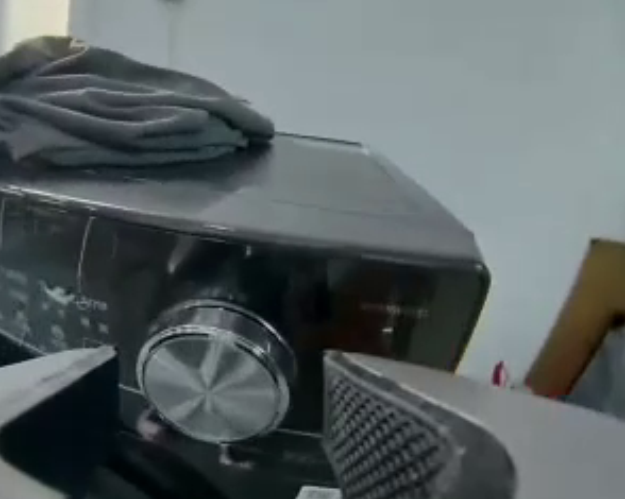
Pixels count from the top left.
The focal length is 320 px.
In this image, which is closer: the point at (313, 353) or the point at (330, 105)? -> the point at (313, 353)
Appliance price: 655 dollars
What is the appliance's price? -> The appliance's price is 655 dollars.
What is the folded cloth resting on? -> It is resting on top of a dark appliance that looks like a washing machine or dryer.
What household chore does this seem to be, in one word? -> Laundry
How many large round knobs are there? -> Just one
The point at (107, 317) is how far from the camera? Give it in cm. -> 12.4 centimetres
